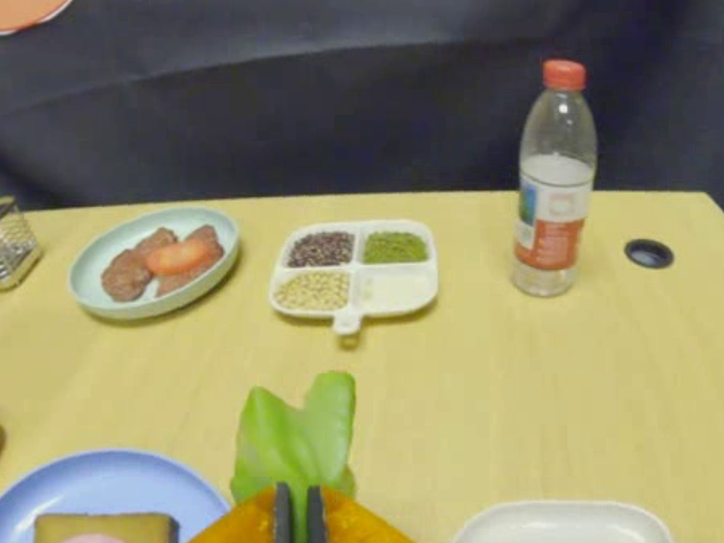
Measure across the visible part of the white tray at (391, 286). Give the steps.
Actual size ≈ 16.1 cm
Edge pixels: (272, 277), (438, 277)
Size in the image = 438 - 272 = 166 px
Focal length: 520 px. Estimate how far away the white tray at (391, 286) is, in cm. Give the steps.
Distance = focal length * actual size / size in the image = 520 * 16.1 / 166 = 50.4 cm
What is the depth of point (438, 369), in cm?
39.7
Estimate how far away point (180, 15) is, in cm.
67.5
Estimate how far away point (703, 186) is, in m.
0.684
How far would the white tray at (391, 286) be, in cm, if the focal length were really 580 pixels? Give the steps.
Distance = focal length * actual size / size in the image = 580 * 16.1 / 166 = 56.3 cm
